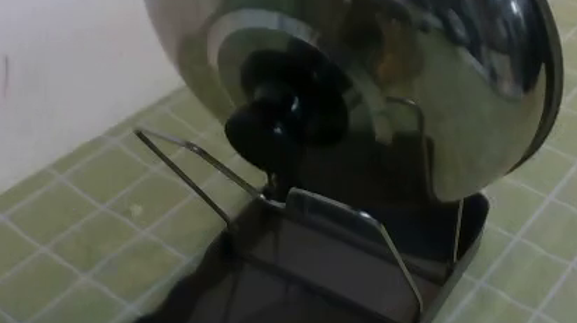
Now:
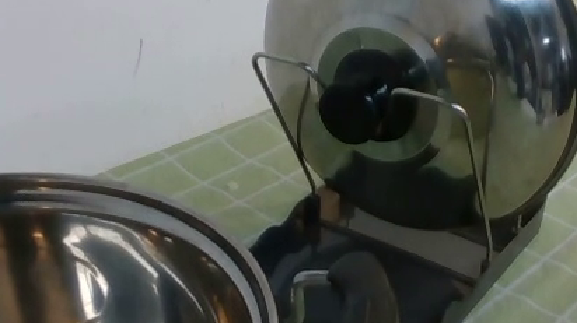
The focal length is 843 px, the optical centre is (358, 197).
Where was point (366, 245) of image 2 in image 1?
[286, 283]
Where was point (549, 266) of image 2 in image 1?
[484, 293]
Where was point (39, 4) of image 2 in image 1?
out of view
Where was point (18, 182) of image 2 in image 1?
out of view
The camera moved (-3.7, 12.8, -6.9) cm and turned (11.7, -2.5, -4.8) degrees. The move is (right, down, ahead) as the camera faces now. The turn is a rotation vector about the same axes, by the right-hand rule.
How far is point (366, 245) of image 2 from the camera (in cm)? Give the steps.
In image 1: (286, 283)
Lens distortion: small
Without the rotation = (286, 283) rotated by (-11.7, 2.5, 4.8) degrees = (306, 457)
Shift in y = 457 - 245 = 212 px
Pixels from centre = 457 - 197 = 260 px
Depth = (focal length * move down - pixels from centre * move ahead) / shift = (843 * 12.8 - 260 * (-6.9)) / 212 = (10790.4 - (-1794)) / 212 = 12584.4 / 212 = 59.4 cm
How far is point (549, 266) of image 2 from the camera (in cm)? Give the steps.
In image 1: (484, 293)
Lens distortion: small
Without the rotation = (484, 293) rotated by (-11.7, 2.5, 4.8) degrees = (512, 488)
Shift in y = 488 - 266 = 222 px
Pixels from centre = 488 - 197 = 291 px
Depth = (focal length * move down - pixels from centre * move ahead) / shift = (843 * 12.8 - 291 * (-6.9)) / 222 = (10790.4 - (-2007.9)) / 222 = 12798.3 / 222 = 57.6 cm
